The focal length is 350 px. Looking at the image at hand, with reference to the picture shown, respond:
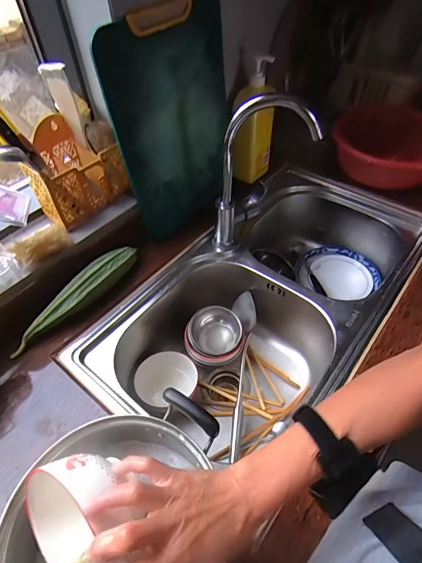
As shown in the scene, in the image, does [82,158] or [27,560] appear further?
[82,158]

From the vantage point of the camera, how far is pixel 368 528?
320mm

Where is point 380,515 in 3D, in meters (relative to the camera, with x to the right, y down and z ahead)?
(0.158, 0.219, 0.328)

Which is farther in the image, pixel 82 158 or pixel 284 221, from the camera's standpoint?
pixel 284 221

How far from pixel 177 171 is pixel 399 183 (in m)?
0.530

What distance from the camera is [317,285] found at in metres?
0.906

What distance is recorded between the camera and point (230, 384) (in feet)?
2.736

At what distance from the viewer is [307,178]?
37.66 inches

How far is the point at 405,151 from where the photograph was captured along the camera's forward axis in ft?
3.331

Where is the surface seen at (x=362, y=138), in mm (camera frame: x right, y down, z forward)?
(446, -421, 1033)

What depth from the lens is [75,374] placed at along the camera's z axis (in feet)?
1.952

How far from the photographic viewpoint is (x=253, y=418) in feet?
2.419

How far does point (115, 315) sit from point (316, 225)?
0.629m

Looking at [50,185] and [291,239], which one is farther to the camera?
[291,239]

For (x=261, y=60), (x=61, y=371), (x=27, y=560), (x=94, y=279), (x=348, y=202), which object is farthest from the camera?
(x=348, y=202)

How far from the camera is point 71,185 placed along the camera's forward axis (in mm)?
647

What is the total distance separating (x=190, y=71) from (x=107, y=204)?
1.024ft

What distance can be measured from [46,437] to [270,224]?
0.771 m

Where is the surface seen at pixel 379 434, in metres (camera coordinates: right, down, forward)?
(0.150, 0.136, 0.312)

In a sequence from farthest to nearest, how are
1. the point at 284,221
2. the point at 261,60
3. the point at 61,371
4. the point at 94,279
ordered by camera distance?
the point at 284,221, the point at 261,60, the point at 94,279, the point at 61,371

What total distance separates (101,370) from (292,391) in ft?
1.360

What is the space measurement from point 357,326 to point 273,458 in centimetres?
40.7

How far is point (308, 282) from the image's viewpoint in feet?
3.040
